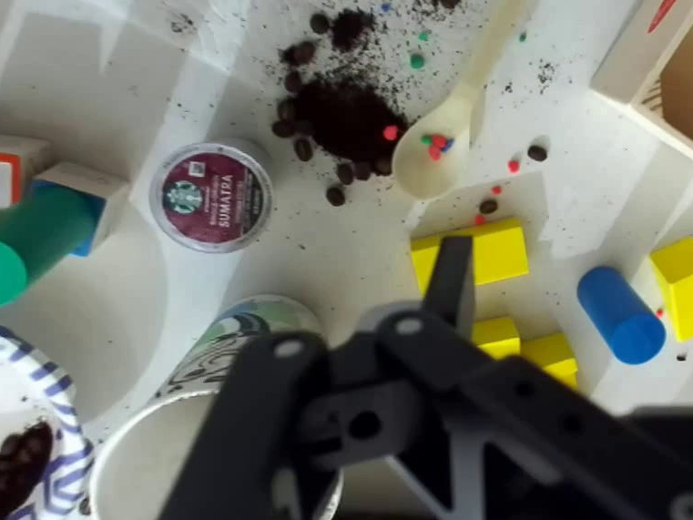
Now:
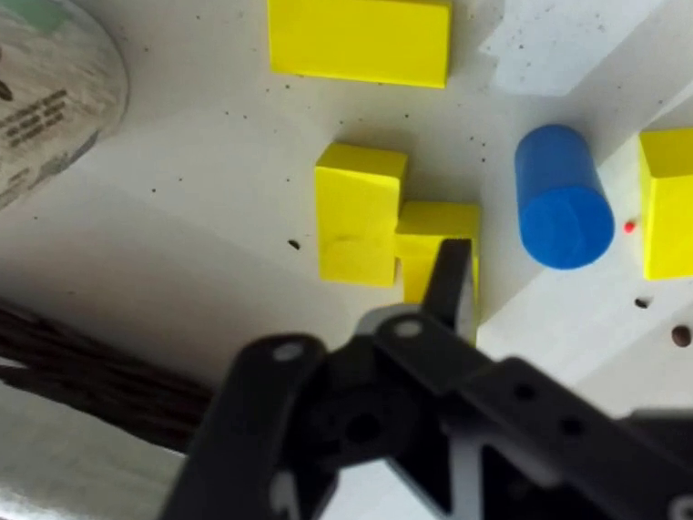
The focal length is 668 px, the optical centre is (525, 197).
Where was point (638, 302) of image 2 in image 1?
[679, 358]
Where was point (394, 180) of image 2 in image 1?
[515, 339]
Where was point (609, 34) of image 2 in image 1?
[614, 204]
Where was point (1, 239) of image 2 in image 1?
hidden
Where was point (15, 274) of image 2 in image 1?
hidden
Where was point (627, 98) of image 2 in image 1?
[636, 237]
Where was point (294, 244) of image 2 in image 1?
hidden
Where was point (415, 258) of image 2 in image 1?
hidden
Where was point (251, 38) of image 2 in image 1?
[398, 279]
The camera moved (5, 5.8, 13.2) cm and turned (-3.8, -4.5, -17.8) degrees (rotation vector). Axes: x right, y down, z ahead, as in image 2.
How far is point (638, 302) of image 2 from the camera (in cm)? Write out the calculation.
Match in image 1: (679, 358)
Lens distortion: small
With the camera's turn undone = (679, 358) rotated by (3.8, 4.5, 17.8) degrees = (681, 362)
Parallax in y = 362 - 302 = 60 px
Pixels from centre = 362 - 197 = 165 px
Depth = (focal length * move down - pixels from centre * move ahead) / parallax = (668 * 5.8 - 165 * 13.2) / 60 = (3874.4 - 2178) / 60 = 1696.4 / 60 = 28.3 cm
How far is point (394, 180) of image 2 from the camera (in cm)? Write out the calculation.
Match in image 1: (515, 339)
Lens distortion: small
With the camera's turn undone = (515, 339) rotated by (3.8, 4.5, 17.8) degrees = (531, 292)
Parallax in x = 531 - 394 = 137 px
Pixels from centre = 531 - 525 = 6 px
Depth = (focal length * move right - pixels from centre * move ahead) / parallax = (668 * 5 - 6 * 13.2) / 137 = (3340 - 79.2) / 137 = 3260.8 / 137 = 23.8 cm
